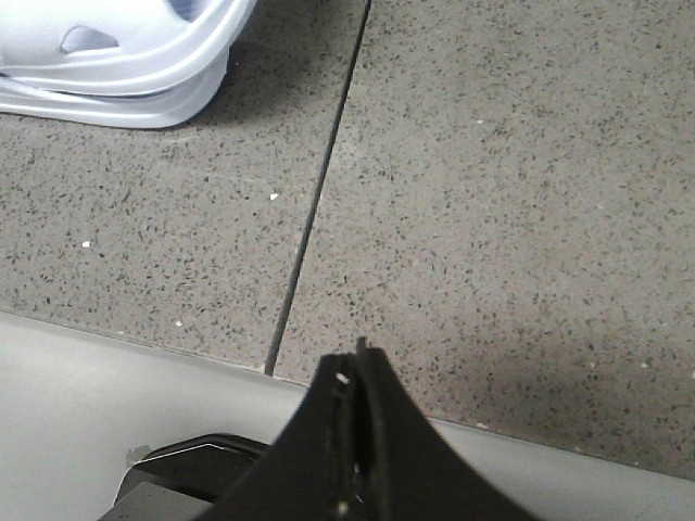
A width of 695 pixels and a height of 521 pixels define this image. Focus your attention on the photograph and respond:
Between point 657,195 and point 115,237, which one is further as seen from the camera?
point 115,237

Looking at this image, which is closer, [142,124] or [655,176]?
[655,176]

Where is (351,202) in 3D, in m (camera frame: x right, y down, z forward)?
(0.004, -0.023, 0.272)

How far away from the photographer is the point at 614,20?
28.6cm

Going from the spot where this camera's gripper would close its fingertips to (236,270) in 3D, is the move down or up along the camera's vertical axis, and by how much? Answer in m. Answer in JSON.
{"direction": "up", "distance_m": 0.020}

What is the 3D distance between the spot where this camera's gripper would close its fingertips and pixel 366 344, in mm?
130

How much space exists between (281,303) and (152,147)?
119 millimetres

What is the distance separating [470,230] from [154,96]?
173 mm

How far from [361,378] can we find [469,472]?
0.03 m

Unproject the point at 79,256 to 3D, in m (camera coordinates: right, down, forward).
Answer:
(-0.139, 0.005, 0.283)

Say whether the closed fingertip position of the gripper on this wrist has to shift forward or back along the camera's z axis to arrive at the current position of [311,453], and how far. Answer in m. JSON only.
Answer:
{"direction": "back", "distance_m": 0.041}

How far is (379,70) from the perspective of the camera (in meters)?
0.29

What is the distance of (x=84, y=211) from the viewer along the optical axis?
0.957 ft

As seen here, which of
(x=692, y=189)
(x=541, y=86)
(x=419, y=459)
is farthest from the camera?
(x=541, y=86)

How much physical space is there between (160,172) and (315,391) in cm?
23.0

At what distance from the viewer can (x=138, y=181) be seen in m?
0.29

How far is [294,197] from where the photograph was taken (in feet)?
0.91

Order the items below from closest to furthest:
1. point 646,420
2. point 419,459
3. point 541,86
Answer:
1. point 419,459
2. point 646,420
3. point 541,86

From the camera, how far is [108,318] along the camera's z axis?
0.27 meters

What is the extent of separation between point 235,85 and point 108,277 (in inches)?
4.96

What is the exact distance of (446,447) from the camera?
77 millimetres

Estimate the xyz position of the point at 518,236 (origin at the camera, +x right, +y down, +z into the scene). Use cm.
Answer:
(8.3, -0.6, 25.5)

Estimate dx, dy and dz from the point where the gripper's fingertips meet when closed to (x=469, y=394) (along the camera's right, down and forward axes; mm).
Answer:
(52, 32, 119)

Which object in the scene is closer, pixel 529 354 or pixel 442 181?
pixel 529 354

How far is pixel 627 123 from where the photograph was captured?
0.873ft

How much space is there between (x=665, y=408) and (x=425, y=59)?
20.4 cm

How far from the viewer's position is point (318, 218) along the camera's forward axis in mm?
272
